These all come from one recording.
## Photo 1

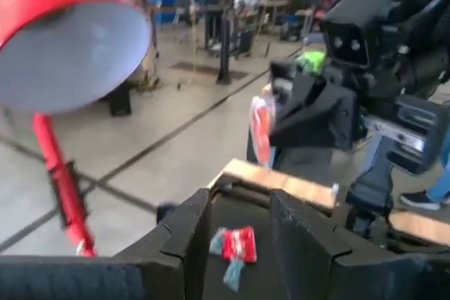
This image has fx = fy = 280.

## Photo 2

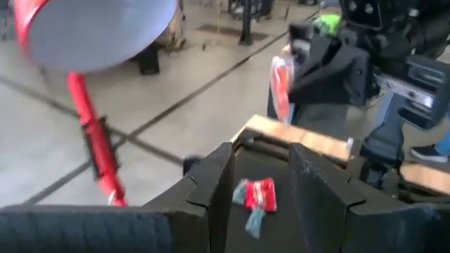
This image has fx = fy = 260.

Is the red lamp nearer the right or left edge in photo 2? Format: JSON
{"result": "left"}

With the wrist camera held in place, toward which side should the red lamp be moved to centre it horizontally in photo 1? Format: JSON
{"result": "right"}

